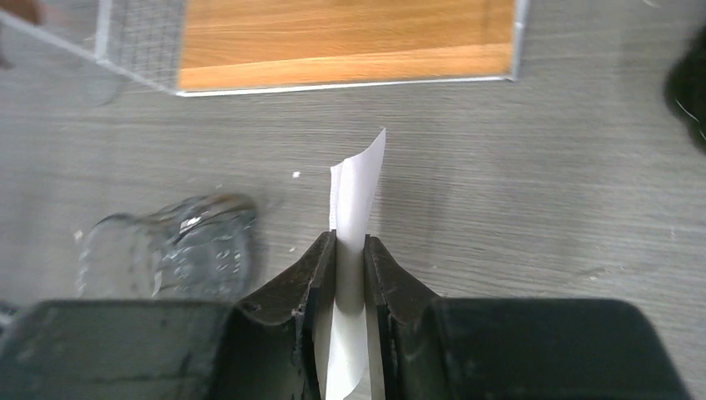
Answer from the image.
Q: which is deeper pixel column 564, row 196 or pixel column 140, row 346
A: Pixel column 564, row 196.
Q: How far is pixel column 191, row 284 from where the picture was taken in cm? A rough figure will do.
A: 25 cm.
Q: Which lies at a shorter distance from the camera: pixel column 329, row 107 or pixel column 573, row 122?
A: Pixel column 573, row 122.
